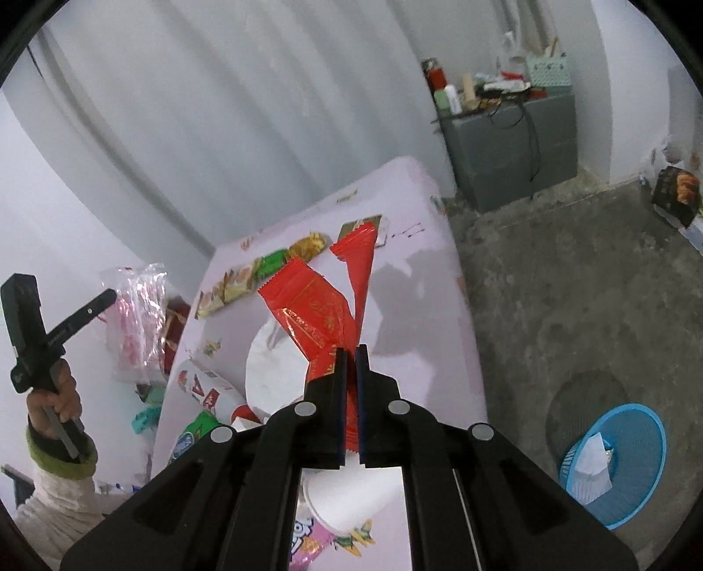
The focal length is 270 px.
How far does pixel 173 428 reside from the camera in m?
0.411

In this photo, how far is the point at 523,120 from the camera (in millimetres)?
628

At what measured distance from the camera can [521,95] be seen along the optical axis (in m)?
0.601

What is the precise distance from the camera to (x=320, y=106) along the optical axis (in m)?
0.786

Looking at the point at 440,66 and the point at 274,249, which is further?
the point at 440,66

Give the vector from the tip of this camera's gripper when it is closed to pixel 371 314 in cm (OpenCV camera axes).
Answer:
(3.1, -0.5, 22.8)

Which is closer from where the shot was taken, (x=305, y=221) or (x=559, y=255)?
(x=305, y=221)

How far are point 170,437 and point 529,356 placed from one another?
2.942 ft

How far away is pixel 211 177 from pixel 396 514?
1.219 metres

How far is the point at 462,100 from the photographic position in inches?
27.59

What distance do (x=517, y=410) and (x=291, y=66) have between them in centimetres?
123.8

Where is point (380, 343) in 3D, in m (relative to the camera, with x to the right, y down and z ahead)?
(0.039, 0.065, 0.326)

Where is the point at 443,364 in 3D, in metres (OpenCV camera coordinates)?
(0.104, 0.080, 0.273)

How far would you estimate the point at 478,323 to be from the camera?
75.0cm

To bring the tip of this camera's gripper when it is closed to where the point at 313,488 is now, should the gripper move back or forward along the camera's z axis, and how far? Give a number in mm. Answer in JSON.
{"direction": "forward", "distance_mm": 56}

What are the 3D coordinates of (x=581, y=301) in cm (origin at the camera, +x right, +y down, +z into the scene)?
(70.5, 3.5, 59.1)

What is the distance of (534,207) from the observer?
33.25 inches

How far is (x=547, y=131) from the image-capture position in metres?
0.645

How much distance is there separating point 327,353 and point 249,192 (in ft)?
3.659

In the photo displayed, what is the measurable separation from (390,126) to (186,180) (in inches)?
34.36

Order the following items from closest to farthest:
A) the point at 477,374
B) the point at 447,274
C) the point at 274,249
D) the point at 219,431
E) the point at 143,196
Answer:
the point at 219,431
the point at 477,374
the point at 447,274
the point at 274,249
the point at 143,196

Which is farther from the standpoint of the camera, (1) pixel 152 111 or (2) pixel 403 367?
(1) pixel 152 111

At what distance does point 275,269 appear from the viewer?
50.5cm

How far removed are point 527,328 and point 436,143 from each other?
734mm

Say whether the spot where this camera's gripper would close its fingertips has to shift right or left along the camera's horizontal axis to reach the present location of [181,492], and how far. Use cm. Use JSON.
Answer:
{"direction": "left", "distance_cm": 4.2}

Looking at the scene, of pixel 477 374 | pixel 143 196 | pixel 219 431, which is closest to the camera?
pixel 219 431

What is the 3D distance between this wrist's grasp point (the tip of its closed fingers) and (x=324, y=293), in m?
0.037
